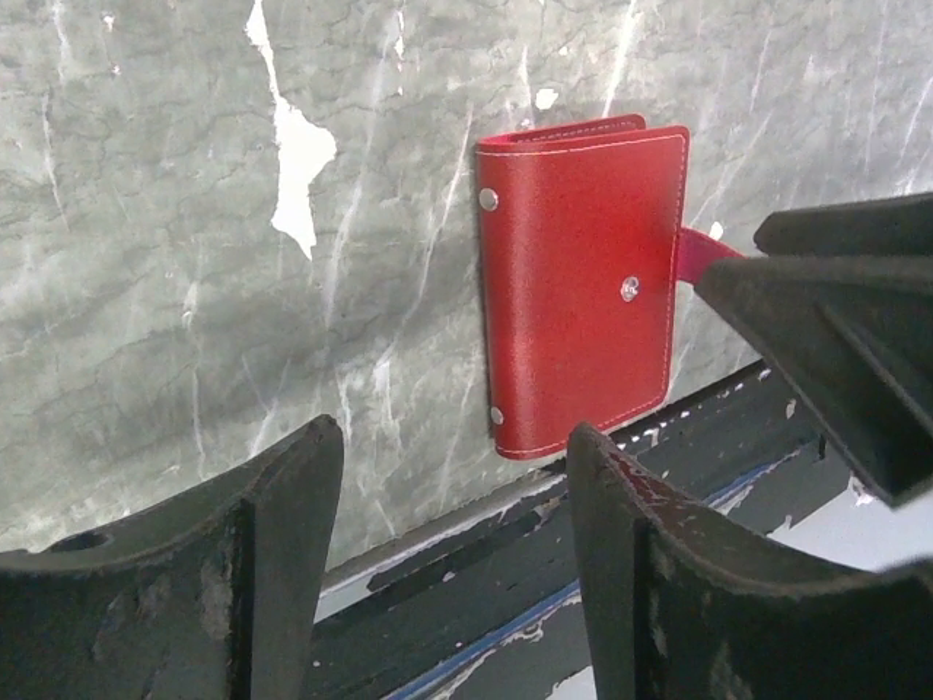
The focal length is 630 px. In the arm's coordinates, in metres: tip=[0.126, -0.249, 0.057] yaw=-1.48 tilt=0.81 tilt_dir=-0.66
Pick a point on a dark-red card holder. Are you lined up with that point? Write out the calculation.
Dark-red card holder: pixel (582, 183)
Where the gripper would land if lowered vertically: (360, 366)
Error right in the picture ≈ 0.065 m
Error up in the picture ≈ 0.053 m
Picture right, in the arm's axes = (cos(yaw), sin(yaw)) = (cos(-1.48), sin(-1.48)) = (0.091, -0.996)
Picture up, in the arm's axes = (-sin(yaw), cos(yaw)) = (0.996, 0.091)
Move = error right × picture right + error up × picture up = 0.065 × (0.091, -0.996) + 0.053 × (0.996, 0.091) = (0.059, -0.060) m
Goal = tip + move = (0.126, -0.249) + (0.059, -0.060) = (0.185, -0.309) m
Distance to move = √(0.059² + (-0.060)²) = 0.084 m
Lined up (within 0.02 m)? 0.084 ≥ 0.02, so no
